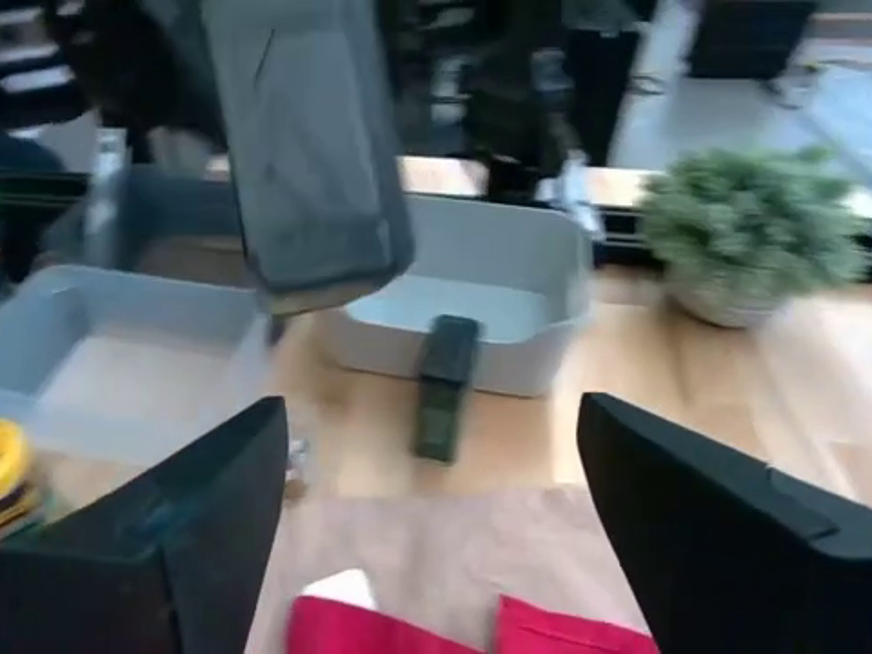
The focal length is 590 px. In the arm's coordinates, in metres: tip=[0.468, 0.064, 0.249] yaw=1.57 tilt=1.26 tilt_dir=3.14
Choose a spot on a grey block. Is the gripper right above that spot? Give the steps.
Grey block: at (309, 155)
Where the gripper would land: below the picture
Error right in the picture ≈ -0.021 m
Error up in the picture ≈ 0.026 m
Picture right, in the arm's axes = (cos(yaw), sin(yaw)) = (cos(1.57), sin(1.57)) = (0.001, 1.000)
Picture up, in the arm's axes = (-sin(yaw), cos(yaw)) = (-1.000, 0.001)
Move = error right * picture right + error up * picture up = -0.021 * (0.001, 1.000) + 0.026 * (-1.000, 0.001) = (-0.026, -0.021) m
Target = tip + move = (0.468, 0.064) + (-0.026, -0.021) = (0.442, 0.043) m
Distance to move = sqrt((-0.026)^2 + (-0.021)^2) = 0.033 m
Lined up (within 0.02 m)? 0.033 >= 0.02, so no
